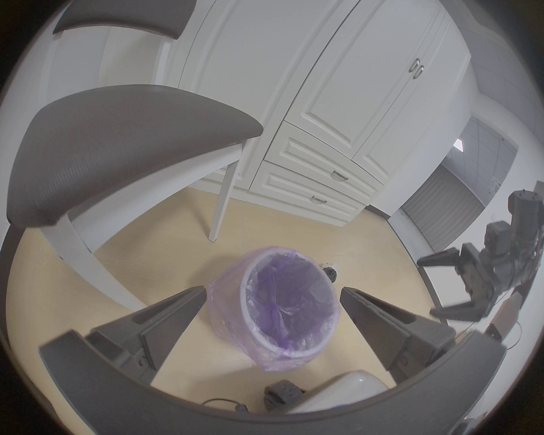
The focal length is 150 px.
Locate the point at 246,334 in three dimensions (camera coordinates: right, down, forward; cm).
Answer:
(-4.2, 19.2, 20.2)

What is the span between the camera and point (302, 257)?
1.166 ft

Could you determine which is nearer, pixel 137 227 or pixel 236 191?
pixel 137 227

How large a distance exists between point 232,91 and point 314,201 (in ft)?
2.205

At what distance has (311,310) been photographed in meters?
0.303

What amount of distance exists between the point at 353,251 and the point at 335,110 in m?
0.875

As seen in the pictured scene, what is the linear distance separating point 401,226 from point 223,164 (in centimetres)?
336.0

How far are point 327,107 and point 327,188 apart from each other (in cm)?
41.3

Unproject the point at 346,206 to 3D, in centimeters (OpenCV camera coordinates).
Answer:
(49.5, -7.7, 90.9)

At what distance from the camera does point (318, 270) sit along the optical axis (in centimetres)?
34.8

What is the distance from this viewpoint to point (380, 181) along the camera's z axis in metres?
0.774

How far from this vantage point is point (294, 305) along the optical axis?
0.338 metres

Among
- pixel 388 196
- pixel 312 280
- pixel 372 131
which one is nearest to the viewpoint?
pixel 312 280

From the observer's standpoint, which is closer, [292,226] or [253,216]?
[253,216]

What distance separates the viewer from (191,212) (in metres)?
0.575

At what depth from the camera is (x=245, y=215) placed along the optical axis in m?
0.716

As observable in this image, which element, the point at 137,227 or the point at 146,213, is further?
the point at 146,213

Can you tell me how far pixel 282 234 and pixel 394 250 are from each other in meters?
1.567

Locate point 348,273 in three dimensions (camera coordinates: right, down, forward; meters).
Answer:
(0.437, 0.320, 0.757)

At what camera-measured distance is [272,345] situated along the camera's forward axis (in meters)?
0.189

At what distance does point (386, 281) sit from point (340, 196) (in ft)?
2.583

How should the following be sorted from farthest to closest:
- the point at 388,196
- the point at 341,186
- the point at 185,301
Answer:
the point at 388,196 > the point at 341,186 > the point at 185,301

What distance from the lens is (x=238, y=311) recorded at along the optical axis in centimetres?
21.8
